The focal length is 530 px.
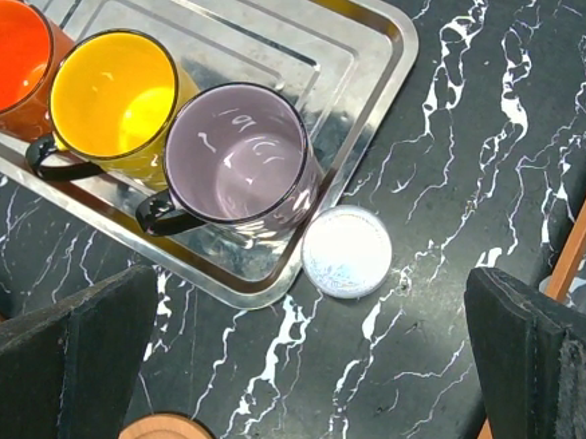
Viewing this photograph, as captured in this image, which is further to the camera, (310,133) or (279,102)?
(310,133)

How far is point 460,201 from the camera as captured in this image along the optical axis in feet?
1.236

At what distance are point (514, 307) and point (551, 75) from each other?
13.18 inches

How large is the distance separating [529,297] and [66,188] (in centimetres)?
39.3

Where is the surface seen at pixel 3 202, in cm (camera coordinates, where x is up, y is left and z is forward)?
(1.4, 23.2, 44.3)

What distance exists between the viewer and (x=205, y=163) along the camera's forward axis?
0.375 m

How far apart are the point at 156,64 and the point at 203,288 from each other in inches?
6.38

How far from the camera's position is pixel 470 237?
1.218 feet

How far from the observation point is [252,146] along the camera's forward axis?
0.396m

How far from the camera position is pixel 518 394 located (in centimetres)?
10.6

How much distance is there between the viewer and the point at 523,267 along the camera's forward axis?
36.1 centimetres

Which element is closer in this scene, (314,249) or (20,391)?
(20,391)

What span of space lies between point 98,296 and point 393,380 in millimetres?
288

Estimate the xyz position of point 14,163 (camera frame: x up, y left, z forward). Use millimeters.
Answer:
(44, 221, 437)

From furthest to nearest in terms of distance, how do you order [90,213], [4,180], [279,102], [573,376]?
[4,180] > [90,213] > [279,102] > [573,376]

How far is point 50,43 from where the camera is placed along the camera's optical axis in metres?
0.357

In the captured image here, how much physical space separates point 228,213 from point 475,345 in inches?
10.88

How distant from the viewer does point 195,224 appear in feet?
1.220

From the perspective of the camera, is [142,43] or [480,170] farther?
[480,170]

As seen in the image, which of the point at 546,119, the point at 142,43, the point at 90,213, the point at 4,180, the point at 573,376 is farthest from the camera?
the point at 4,180

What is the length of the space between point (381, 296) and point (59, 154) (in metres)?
0.239

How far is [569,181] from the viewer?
36.5cm

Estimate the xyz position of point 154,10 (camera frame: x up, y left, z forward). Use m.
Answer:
(0.175, 0.115, 0.449)
